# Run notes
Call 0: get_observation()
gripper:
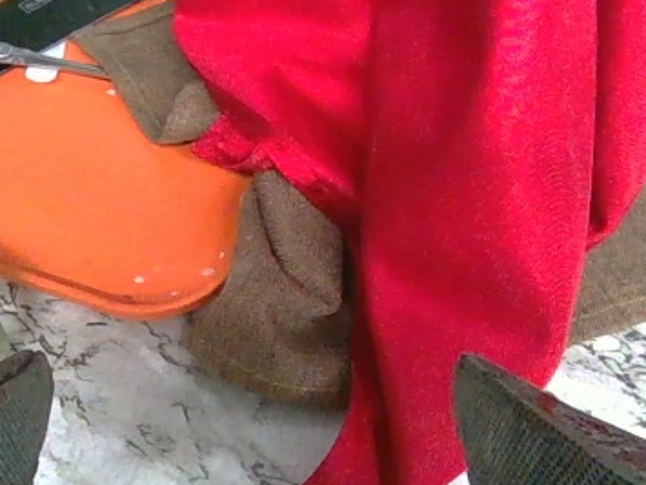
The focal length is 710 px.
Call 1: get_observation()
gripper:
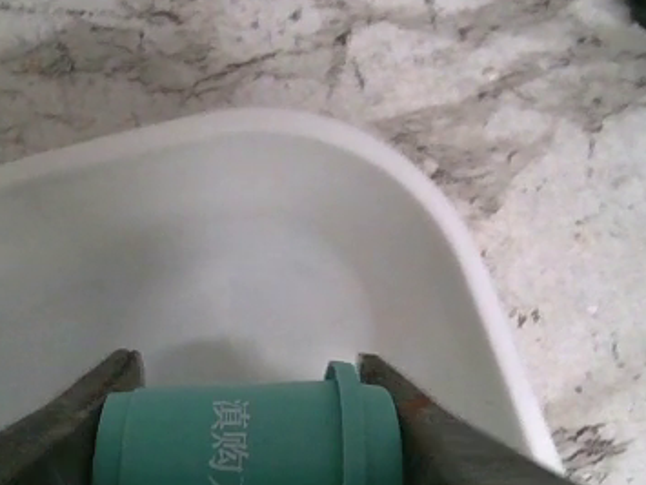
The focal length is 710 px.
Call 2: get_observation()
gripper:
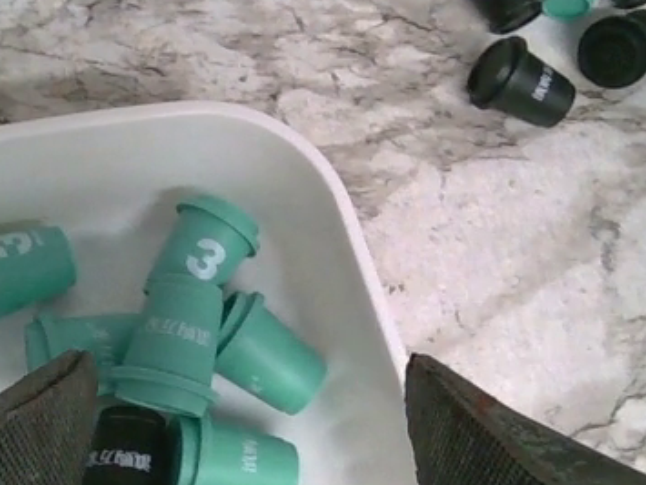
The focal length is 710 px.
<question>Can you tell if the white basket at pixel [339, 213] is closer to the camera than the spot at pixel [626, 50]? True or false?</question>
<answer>True.</answer>
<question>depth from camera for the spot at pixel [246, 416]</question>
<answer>Estimated at 27.1 centimetres.</answer>
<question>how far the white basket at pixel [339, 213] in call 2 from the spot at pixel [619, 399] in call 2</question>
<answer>The distance is about 16.6 centimetres.</answer>
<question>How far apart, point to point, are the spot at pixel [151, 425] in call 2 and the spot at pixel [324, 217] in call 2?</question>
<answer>~9.3 centimetres</answer>
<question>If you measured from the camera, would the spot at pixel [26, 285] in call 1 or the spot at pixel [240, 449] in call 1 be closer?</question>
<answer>The spot at pixel [240, 449] in call 1 is closest.</answer>
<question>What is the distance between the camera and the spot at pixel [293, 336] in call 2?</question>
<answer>Maybe 26.1 centimetres.</answer>
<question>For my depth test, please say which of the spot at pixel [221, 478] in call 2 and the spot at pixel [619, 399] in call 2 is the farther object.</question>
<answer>The spot at pixel [619, 399] in call 2 lies farther out.</answer>
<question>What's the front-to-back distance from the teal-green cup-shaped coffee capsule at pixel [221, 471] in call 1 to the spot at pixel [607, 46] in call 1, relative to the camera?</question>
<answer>It's 14.8 centimetres farther away.</answer>
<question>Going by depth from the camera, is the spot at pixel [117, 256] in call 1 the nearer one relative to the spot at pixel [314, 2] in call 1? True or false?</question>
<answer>True.</answer>
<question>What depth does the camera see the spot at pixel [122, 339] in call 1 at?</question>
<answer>19.7 centimetres or so.</answer>
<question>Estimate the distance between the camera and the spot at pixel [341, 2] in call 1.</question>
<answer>Estimated at 23.6 centimetres.</answer>
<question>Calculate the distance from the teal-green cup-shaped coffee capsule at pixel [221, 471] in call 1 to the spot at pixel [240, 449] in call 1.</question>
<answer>They're about 0.4 centimetres apart.</answer>
